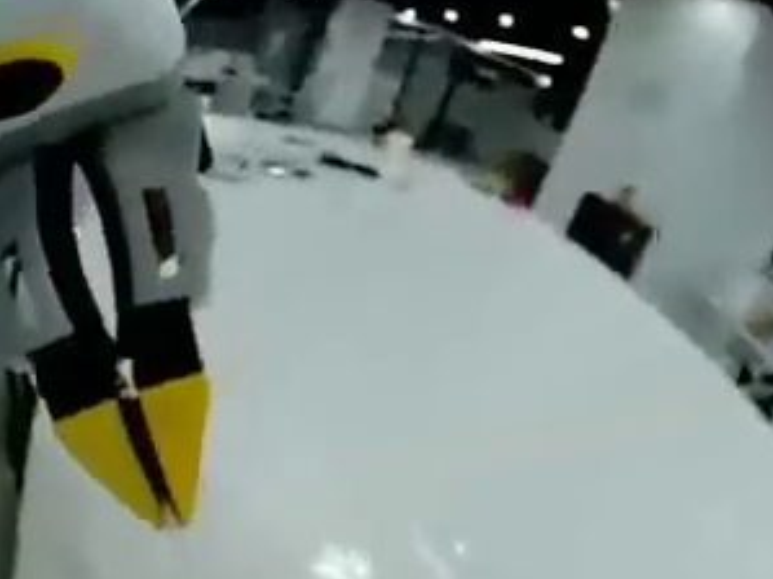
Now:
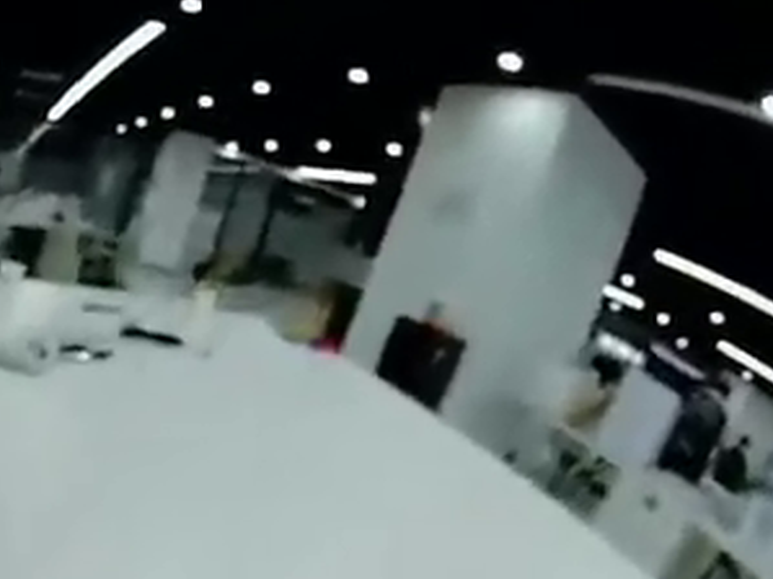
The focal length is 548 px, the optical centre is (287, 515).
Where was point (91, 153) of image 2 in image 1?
[260, 13]
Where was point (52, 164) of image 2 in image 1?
[218, 23]
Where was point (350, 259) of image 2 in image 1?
[537, 132]
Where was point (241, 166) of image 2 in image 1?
[420, 33]
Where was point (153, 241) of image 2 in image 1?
[329, 100]
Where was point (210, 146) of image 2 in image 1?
[387, 11]
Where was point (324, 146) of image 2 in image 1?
[507, 21]
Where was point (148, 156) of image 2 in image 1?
[320, 18]
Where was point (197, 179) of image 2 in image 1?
[374, 43]
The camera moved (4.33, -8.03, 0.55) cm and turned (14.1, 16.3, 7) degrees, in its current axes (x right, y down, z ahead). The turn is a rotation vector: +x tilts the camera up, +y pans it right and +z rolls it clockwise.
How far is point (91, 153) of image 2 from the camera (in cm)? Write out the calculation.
Match in image 1: (260, 13)
Lens distortion: too large to triangulate
Depth: about 400.7 cm
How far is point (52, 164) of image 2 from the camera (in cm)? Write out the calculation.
Match in image 1: (218, 23)
Lens distortion: too large to triangulate
Depth: about 393.3 cm
